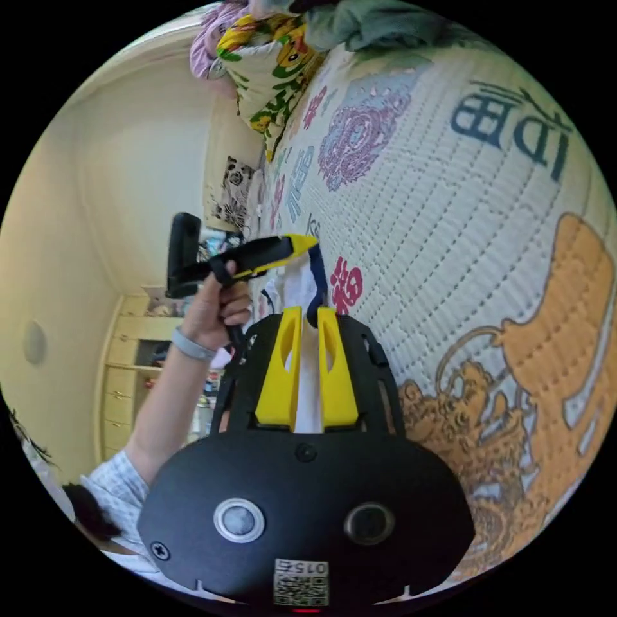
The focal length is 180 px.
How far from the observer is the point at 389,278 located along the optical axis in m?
0.097

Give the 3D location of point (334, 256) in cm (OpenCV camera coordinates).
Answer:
(2.6, -5.0, 15.8)

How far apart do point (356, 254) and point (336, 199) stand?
73mm

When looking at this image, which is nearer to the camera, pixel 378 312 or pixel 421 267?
pixel 421 267

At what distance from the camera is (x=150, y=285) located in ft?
7.257

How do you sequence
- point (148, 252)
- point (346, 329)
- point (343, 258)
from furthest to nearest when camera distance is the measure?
point (148, 252)
point (343, 258)
point (346, 329)

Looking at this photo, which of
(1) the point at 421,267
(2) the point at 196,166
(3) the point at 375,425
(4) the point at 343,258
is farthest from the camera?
(2) the point at 196,166

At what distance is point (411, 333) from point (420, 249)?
0.140ft

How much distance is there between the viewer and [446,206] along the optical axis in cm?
6.0

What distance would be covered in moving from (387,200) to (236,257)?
14.3cm

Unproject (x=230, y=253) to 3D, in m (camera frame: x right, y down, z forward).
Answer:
(-0.077, -0.058, 0.168)

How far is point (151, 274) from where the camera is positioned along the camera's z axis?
6.836 ft

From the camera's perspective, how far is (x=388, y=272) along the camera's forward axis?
0.098 m

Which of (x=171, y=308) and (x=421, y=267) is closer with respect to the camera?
(x=421, y=267)

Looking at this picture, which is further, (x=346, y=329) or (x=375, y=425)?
(x=346, y=329)

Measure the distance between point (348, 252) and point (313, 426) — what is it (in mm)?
190

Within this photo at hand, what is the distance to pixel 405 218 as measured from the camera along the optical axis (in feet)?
0.276

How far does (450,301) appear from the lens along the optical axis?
0.063 m

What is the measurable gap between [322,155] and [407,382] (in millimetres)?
271

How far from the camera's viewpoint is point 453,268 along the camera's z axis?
0.061 meters

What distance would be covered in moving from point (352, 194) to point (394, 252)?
76 mm

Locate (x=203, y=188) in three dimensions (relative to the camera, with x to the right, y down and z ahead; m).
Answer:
(-1.036, -1.235, 1.396)

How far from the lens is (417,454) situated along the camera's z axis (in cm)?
4.0
